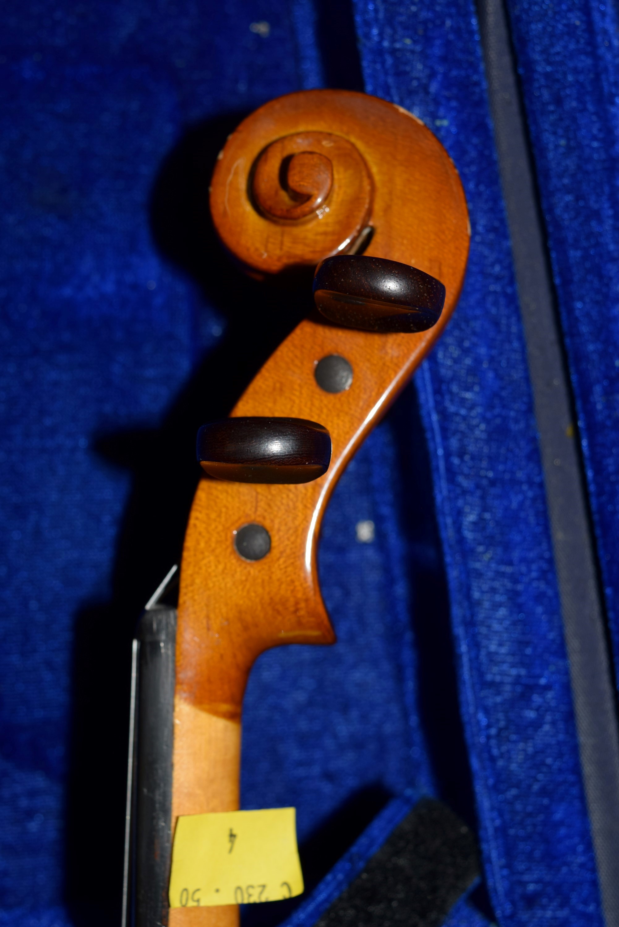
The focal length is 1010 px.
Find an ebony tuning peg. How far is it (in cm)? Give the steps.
Position in the image: (264, 450)
Edges: (197, 448), (330, 451)
Size in pixels = √((330 - 197)² + (451 - 448)²) = 133 px
True size ≈ 2.4 cm
Depth = focal length × true size / size in pixels = 1010 × 2.4 / 133 = 18.2 cm
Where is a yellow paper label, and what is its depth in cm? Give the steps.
Position in the image: (235, 858)
Edges: (172, 869), (296, 848)
Size in pixels = √((296 - 172)² + (869 - 848)²) = 126 px
True size ≈ 2.5 cm
Depth = focal length × true size / size in pixels = 1010 × 2.5 / 126 = 20.0 cm
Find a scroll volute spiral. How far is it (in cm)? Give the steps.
Position in the image: (290, 198)
Edges: (211, 209), (372, 187)
Size in pixels = √((372 - 211)² + (209 - 187)²) = 162 px
True size ≈ 3.2 cm
Depth = focal length × true size / size in pixels = 1010 × 3.2 / 162 = 20.0 cm
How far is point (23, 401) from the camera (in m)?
0.275
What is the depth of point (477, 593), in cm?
23.7
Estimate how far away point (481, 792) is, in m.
0.235
